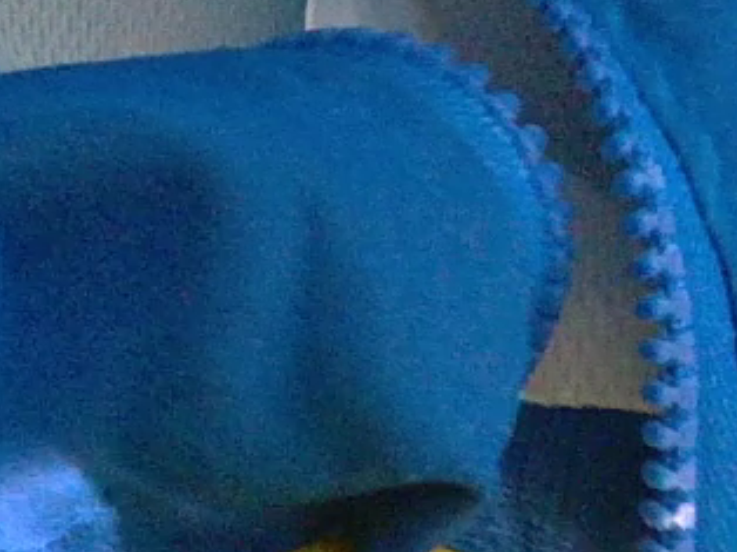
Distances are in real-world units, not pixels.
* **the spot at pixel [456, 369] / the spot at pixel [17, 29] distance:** 7 cm
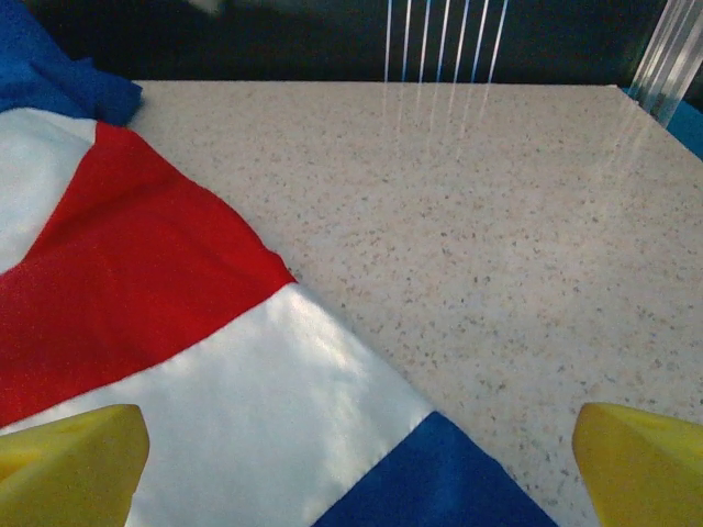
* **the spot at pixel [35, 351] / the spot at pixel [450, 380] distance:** 17 cm
